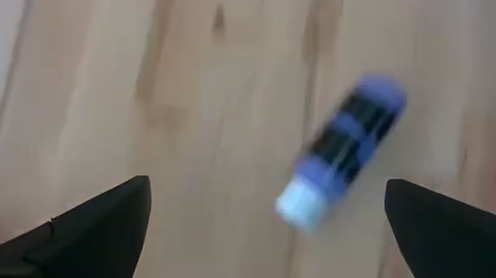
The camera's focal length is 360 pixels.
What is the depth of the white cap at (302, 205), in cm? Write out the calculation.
Actual size ≈ 2.6 cm
Edges: (284, 191), (321, 219)
Size in pixels = √((321 - 284)² + (219 - 191)²) = 46 px
Depth = focal length · actual size / size in pixels = 360 · 2.6 / 46 = 20.3 cm
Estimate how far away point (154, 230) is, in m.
0.231
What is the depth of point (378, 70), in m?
0.243
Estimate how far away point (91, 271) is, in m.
0.073
